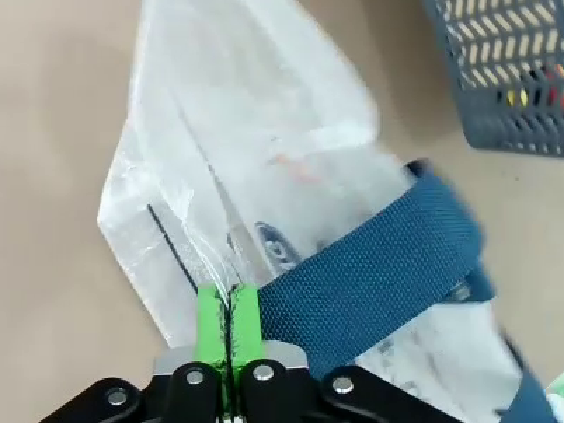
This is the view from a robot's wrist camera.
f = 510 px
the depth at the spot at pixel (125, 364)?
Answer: 36 cm
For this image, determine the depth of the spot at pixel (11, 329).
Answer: 33 cm
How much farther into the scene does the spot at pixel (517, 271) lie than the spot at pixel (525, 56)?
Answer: 21 cm
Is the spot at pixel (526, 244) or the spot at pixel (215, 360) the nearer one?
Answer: The spot at pixel (215, 360)
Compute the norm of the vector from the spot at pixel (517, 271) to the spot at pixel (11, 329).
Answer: 48 cm
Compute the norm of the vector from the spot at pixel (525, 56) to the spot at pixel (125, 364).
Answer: 36 cm
